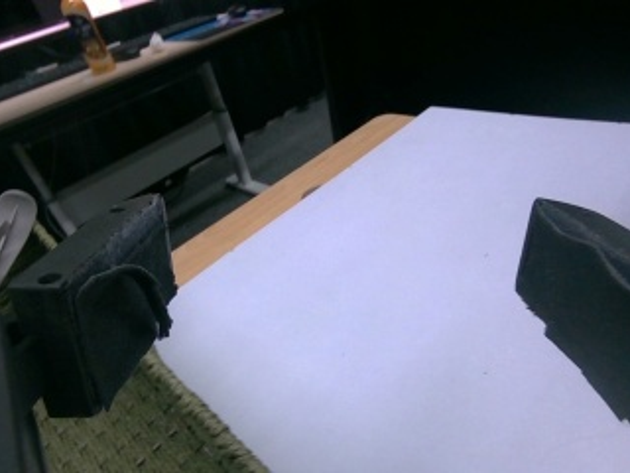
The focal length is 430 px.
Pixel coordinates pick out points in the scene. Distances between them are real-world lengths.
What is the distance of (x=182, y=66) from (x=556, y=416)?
1132 mm

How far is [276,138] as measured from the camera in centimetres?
233.0

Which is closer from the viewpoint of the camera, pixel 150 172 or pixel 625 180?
pixel 625 180

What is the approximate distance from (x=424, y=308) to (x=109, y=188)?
1.568 meters

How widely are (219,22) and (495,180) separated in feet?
4.024

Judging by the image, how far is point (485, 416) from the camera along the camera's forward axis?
26.1 centimetres

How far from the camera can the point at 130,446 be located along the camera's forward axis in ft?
0.935

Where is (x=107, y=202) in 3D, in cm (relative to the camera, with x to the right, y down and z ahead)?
(-79.6, -13.2, 163.3)

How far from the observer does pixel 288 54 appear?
95.53 inches

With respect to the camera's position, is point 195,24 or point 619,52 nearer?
point 619,52

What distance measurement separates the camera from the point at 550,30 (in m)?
0.821

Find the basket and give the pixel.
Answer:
(154,436)

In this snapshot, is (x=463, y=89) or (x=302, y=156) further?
(x=302, y=156)

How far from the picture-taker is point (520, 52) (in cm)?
88.7

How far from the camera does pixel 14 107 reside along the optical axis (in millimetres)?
1023

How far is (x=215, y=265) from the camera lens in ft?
1.491

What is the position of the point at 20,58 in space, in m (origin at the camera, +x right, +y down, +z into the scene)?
(-0.972, -0.589, 1.399)

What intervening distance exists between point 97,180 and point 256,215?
4.214 feet
